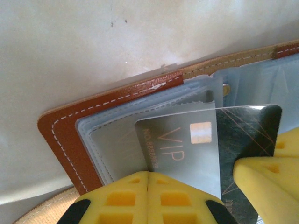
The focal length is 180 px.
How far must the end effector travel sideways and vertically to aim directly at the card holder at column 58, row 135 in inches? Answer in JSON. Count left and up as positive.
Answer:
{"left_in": 1.3, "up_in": 1.4}
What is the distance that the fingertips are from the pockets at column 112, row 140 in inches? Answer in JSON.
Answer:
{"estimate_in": 1.4}
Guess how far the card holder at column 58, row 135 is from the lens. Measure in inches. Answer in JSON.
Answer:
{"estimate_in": 2.6}
